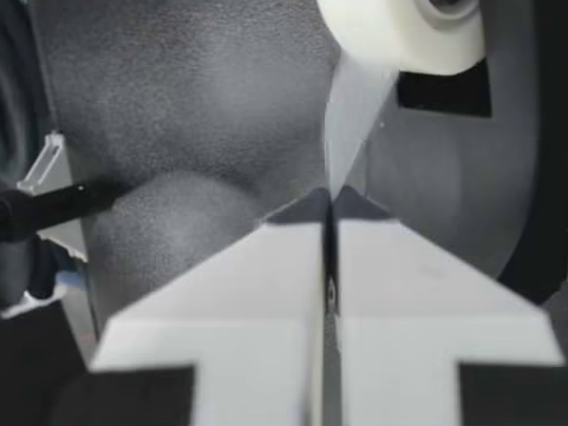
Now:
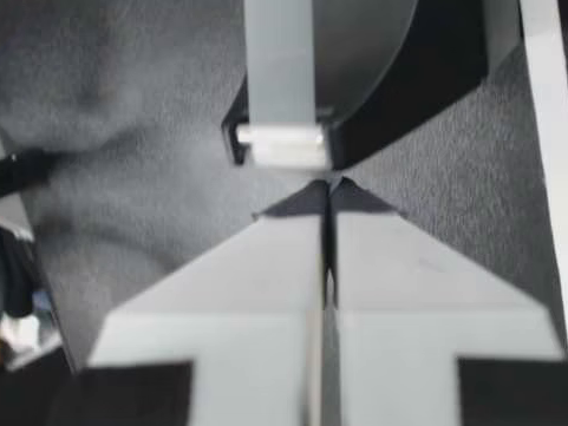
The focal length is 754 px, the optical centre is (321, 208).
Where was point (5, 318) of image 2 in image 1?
[25, 297]
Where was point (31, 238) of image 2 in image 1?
[84, 259]
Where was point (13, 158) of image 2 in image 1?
[80, 188]
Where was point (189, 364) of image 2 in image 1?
on the gripper
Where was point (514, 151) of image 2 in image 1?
out of view
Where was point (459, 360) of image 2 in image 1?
on the gripper
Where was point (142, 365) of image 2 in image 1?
on the gripper
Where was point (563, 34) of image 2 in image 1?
out of view
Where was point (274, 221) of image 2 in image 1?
on the gripper
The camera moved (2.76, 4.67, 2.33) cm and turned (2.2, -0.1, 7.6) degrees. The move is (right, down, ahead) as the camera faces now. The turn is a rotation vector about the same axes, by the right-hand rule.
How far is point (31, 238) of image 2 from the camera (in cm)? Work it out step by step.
Match in image 1: (84, 259)
Lens distortion: small
With the camera's turn undone = (84, 259) rotated by (-2.2, 0.1, -7.6) degrees = (95, 319)
Shift in y = 319 - 238 = 81 px
Pixels from centre = 319 - 208 = 111 px
Depth = (focal length · move down - pixels from centre · move ahead) / shift = (754 · 4.67 - 111 · 2.33) / 81 = (3521.18 - 258.63) / 81 = 3262.55 / 81 = 40.3 cm
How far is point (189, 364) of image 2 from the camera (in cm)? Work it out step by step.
Match in image 1: it moves with the camera, so can't triangulate
Depth ≈ 6.2 cm
